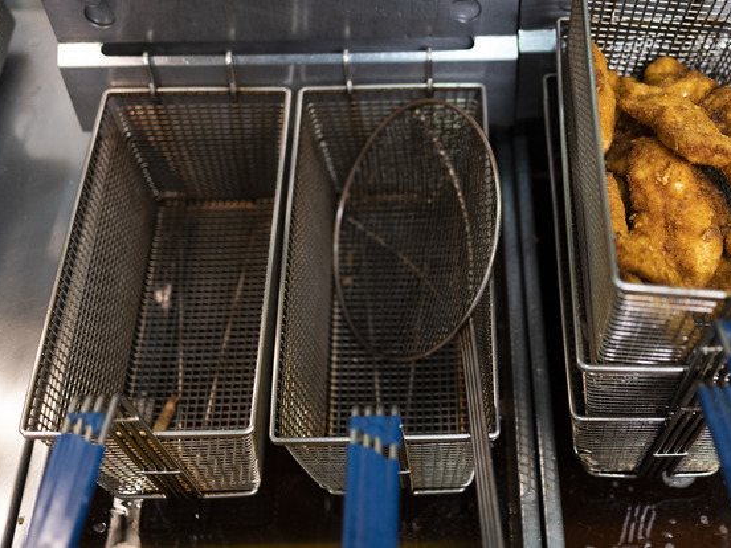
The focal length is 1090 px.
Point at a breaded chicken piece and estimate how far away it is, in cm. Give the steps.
Pixel: (668, 220)
Edges: (650, 138), (682, 285)
Size in the image = √((682 - 650)² + (285 - 138)²) = 150 px
Physical size ≈ 11.5 cm
Distance from the camera = focal length · physical size / size in the image = 1090 · 11.5 / 150 = 83.6 cm
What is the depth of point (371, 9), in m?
0.953
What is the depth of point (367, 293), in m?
1.015
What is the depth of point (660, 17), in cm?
93.2
